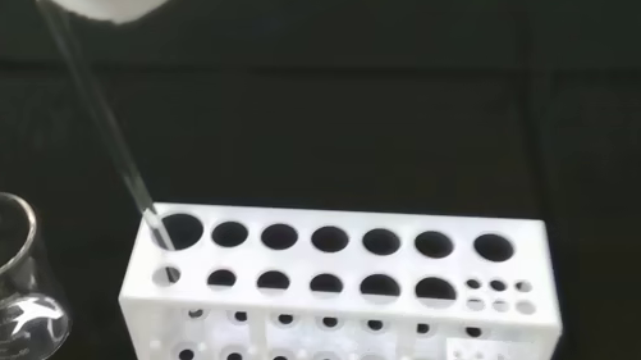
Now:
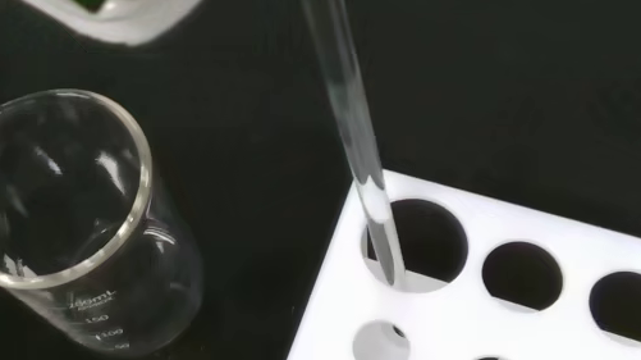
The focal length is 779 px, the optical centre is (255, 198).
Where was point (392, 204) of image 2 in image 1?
[162, 219]
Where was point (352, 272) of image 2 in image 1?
[148, 250]
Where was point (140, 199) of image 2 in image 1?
[31, 231]
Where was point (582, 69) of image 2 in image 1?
[274, 173]
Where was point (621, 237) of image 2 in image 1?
[271, 211]
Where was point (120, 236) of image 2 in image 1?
[21, 250]
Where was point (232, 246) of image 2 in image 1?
[83, 296]
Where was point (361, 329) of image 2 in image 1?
[155, 272]
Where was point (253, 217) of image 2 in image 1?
[95, 278]
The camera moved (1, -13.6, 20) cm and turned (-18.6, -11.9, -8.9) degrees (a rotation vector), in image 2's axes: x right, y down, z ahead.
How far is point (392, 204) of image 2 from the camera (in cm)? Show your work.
Match in image 1: (162, 219)
Lens distortion: small
Without the rotation = (162, 219) rotated by (18.6, 11.9, 8.9) degrees = (343, -43)
Shift in y = -43 − 204 = -247 px
Pixels from centre = -43 − 198 = -241 px
Depth = (focal length × move down − pixels from centre × move ahead) / shift = (779 × (-13.6) − (-241) × 20) / (-247) = (-10594.4 − (-4820)) / (-247) = -5774.4 / (-247) = 23.4 cm
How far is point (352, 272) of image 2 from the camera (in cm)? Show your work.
Match in image 1: (148, 250)
Lens distortion: small
Without the rotation = (148, 250) rotated by (18.6, 11.9, 8.9) degrees = (324, -12)
Shift in y = -12 − 272 = -284 px
Pixels from centre = -12 − 198 = -210 px
Depth = (focal length × move down − pixels from centre × move ahead) / shift = (779 × (-13.6) − (-210) × 20) / (-284) = (-10594.4 − (-4200)) / (-284) = -6394.4 / (-284) = 22.5 cm
